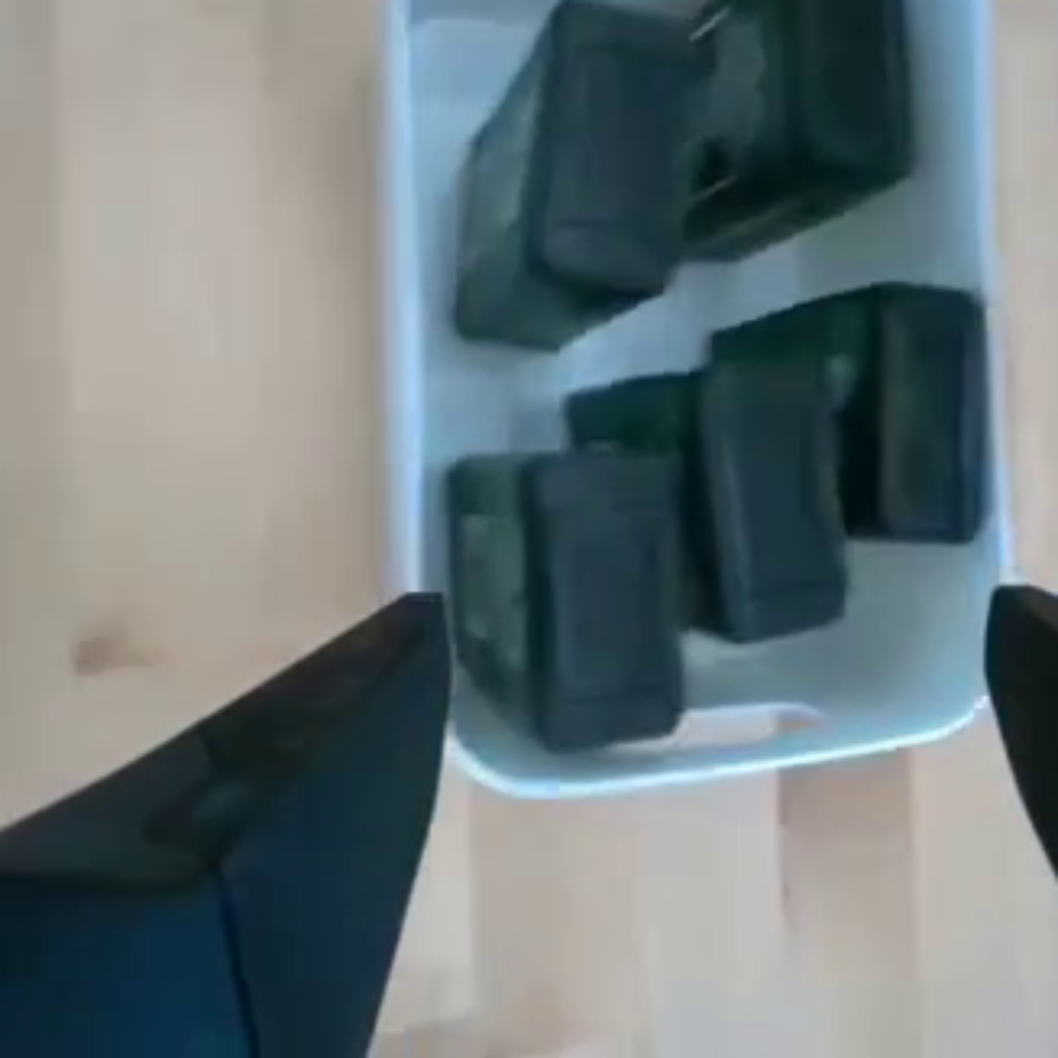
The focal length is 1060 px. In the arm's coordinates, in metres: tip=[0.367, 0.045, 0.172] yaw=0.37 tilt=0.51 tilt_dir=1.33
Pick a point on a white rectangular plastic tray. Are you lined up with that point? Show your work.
White rectangular plastic tray: at (875, 684)
Where the gripper would land: (503, 600)
Offset right in the image ≈ 0.090 m
Offset up in the image ≈ -0.021 m
Image right, in the arm's axes = (cos(yaw), sin(yaw)) = (cos(0.37), sin(0.37)) = (0.932, 0.362)
Image up, in the arm's axes = (-sin(yaw), cos(yaw)) = (-0.362, 0.932)
Move = offset right × image right + offset up × image up = 0.090 × (0.932, 0.362) + (-0.021) × (-0.362, 0.932) = (0.091, 0.013) m
Goal = tip + move = (0.367, 0.045) + (0.091, 0.013) = (0.458, 0.058) m
Distance to move = √(0.091² + 0.013²) = 0.092 m
Lined up (within 0.02 m)? 0.092 ≥ 0.02, so no
